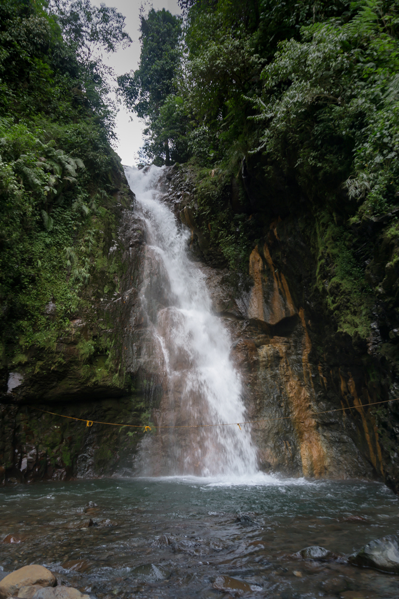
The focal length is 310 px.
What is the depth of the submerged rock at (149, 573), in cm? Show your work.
Edge pixels: (130, 571), (169, 574)
True size ≈ 39.3 cm
Size in the image = √((169 - 130)² + (574 - 571)²) = 39 px
Distance = focal length · true size / size in the image = 310 · 39.3 / 39 = 312.4 cm
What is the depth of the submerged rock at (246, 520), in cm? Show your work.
Edge pixels: (235, 519), (258, 525)
True size ≈ 36.4 cm
Size in the image = √((258 - 235)² + (525 - 519)²) = 24 px
Distance = focal length · true size / size in the image = 310 · 36.4 / 24 = 470.2 cm
